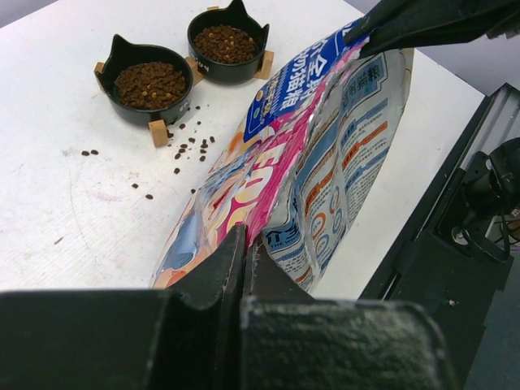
Tell me the sideways offset of the bowl @ column 127, row 54 relative to the end effector. In cm, please. Roughly is fine. Tell me briefly. Answer: 20 cm to the left or so.
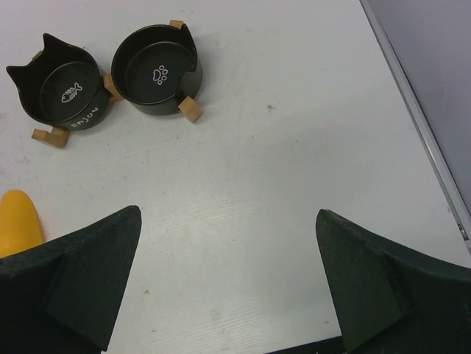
Tell me the sideways offset of the yellow-orange scoop relative to the end effector. In cm, please. Roughly is fine. Tell me briefly. Answer: 30 cm to the left or so.
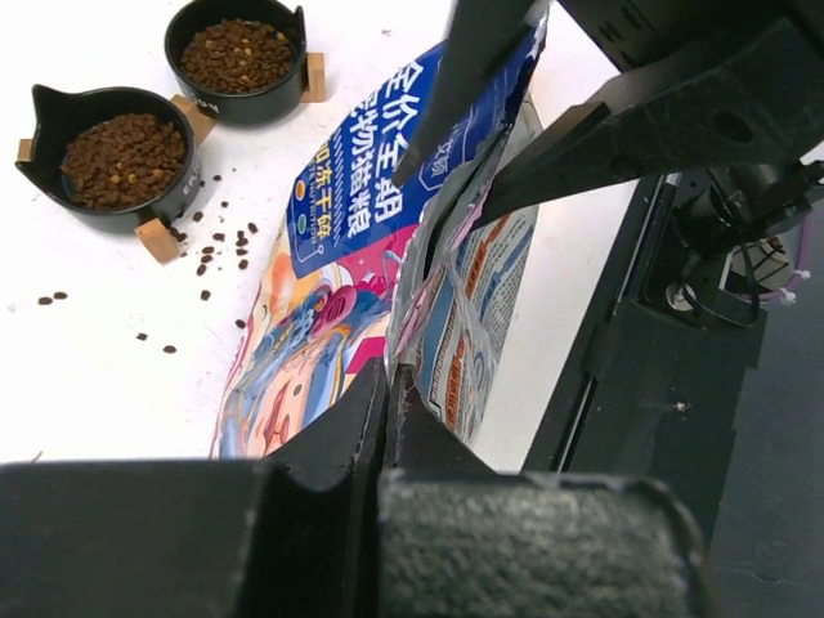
Tell me the sideways offset of the pet food bag @ column 355, row 205 relative to the end effector. In cm, please. Roughly is fine. Tell me briefly. Answer: 2 cm to the left or so.
